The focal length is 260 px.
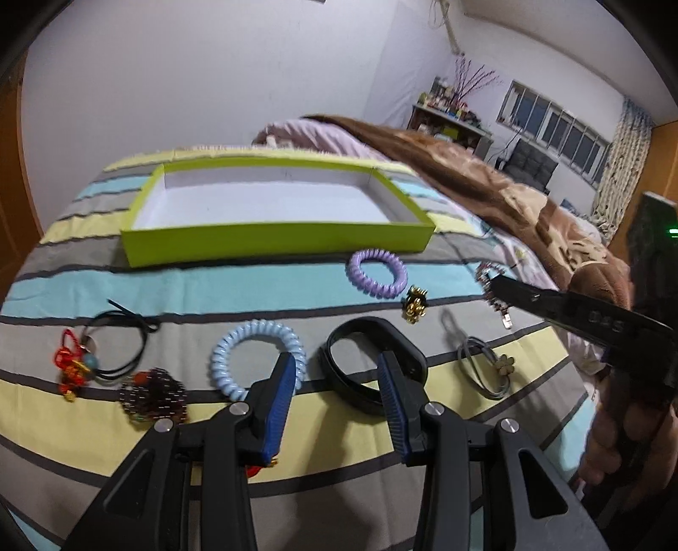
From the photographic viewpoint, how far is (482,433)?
67 mm

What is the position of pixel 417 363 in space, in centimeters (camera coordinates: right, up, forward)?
(4.9, -4.2, 14.4)

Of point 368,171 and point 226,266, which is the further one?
point 368,171

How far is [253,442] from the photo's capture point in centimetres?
6.6

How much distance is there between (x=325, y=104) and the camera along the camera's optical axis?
4.325ft

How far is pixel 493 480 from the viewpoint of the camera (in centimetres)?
5.1

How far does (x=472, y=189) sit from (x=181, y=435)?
2.578 ft

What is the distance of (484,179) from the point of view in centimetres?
90.3

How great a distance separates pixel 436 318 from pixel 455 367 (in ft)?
0.147

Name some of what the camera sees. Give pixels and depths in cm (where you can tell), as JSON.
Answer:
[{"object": "black band", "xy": [373, 365]}, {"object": "flower charm", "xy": [505, 365], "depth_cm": 16.2}, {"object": "pale blue coil hair tie", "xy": [254, 360]}, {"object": "black cord", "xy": [127, 339]}]

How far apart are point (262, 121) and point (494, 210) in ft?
3.979

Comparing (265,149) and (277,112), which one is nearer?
(265,149)

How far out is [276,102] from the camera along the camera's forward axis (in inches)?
43.62

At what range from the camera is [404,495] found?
0.099 meters

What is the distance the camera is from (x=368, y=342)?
0.166 metres

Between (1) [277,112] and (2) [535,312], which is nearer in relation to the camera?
(2) [535,312]

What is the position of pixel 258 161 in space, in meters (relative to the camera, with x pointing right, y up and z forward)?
(-0.090, 0.155, 0.274)

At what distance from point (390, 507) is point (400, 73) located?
2334 millimetres
